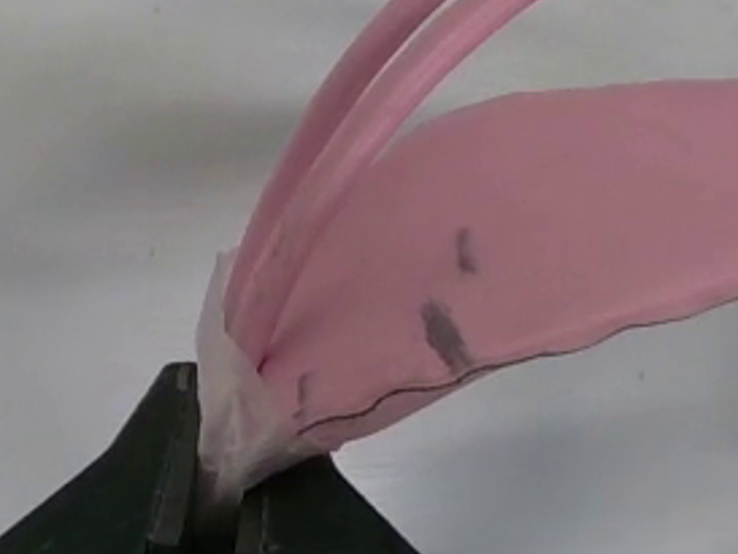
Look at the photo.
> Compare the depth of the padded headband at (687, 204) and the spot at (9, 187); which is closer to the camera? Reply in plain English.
the padded headband at (687, 204)
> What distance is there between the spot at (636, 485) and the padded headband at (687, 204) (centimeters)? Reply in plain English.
My estimate is 34.3cm.
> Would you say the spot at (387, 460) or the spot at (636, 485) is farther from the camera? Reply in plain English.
That's the spot at (636, 485).
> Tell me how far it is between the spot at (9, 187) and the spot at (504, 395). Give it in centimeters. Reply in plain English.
Estimated: 19.5cm.
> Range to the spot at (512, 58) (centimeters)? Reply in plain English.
Roughly 37.1cm from the viewpoint.
